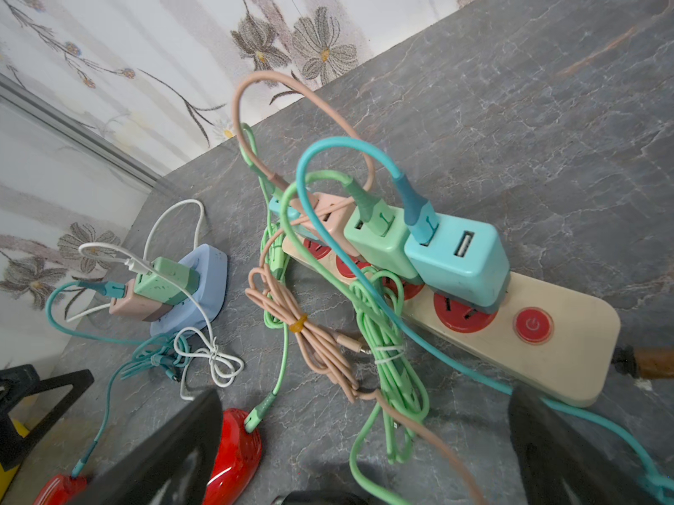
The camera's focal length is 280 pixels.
**How far is the spot at pixel x=466, y=249 from the spot at pixel x=237, y=272, in millimetres? Use a full sentence.**
A straight line from the spot at pixel x=466, y=249 to the spot at pixel x=237, y=272 would be 308 mm long.

**Depth estimate for the spot at pixel x=549, y=141, please. Give it in millimetres. Use a full sentence.**
The z-distance from the camera to the spot at pixel x=549, y=141 is 197 mm.

**What's the range from the camera to the spot at pixel x=40, y=272, in millimetres? Use a full sentence.**
Along the camera's viewing axis, the spot at pixel x=40, y=272 is 635 mm out.

**How far off is the spot at pixel x=237, y=272 from whoever took this picture, in millimetres? Use a full sentence.**
Measured from the camera, the spot at pixel x=237, y=272 is 369 mm away.

**Less than 33 mm between the lens and the spot at pixel x=544, y=422?**
no

